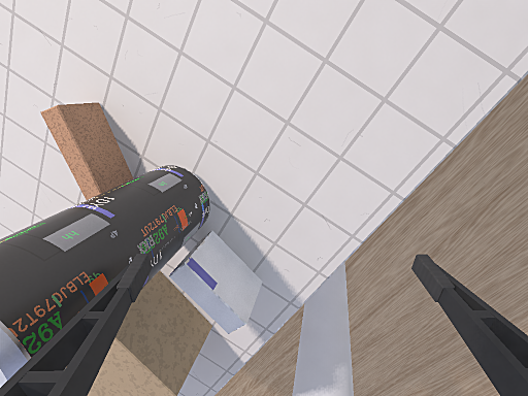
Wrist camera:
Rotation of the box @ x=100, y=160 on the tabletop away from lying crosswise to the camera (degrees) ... 74 degrees
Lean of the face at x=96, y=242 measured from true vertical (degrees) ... 0 degrees
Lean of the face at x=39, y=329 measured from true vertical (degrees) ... 0 degrees
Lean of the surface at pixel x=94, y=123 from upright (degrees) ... 0 degrees
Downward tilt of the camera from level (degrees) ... 64 degrees
